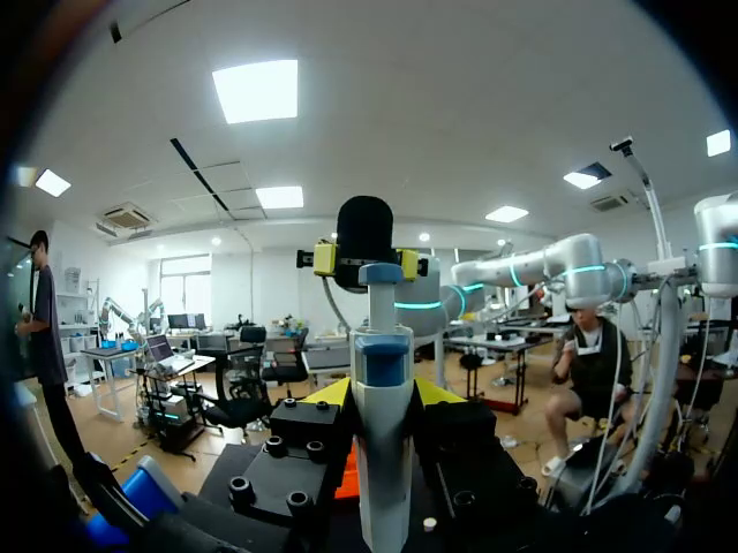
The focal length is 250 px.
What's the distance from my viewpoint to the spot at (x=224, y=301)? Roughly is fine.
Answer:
453 centimeters
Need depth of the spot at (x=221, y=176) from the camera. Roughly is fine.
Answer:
207 centimeters
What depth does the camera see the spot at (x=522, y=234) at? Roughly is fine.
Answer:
490 centimeters
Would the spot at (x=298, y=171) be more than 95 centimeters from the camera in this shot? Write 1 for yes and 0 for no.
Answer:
1
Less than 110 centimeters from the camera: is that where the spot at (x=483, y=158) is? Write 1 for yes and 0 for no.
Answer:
0
